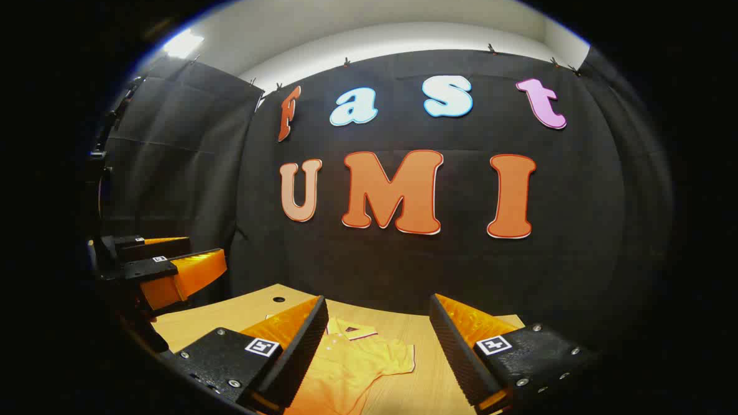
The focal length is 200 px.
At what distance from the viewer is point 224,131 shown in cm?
75.4

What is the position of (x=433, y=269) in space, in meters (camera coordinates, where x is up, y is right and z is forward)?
(-0.239, 0.218, 0.628)

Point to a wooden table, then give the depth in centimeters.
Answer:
(236,318), 45.3 centimeters

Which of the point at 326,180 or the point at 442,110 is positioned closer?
the point at 442,110

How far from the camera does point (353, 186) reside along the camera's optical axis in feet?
2.353

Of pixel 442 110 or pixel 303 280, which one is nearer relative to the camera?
pixel 442 110

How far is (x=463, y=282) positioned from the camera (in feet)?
1.935

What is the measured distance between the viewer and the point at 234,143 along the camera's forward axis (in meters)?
0.818

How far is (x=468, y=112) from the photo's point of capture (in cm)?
55.7

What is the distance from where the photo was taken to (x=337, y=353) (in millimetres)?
375

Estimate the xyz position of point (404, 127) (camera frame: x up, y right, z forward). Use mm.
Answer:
(322, 123, 644)

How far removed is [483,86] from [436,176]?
0.457 m

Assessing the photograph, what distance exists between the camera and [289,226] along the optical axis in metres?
0.844

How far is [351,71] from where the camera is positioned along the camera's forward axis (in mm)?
721

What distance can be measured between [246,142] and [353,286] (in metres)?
0.992

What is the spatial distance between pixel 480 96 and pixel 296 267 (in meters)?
1.106

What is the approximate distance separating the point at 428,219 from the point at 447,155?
0.247 m

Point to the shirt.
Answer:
[349, 367]

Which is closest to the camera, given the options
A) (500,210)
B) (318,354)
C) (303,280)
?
(318,354)
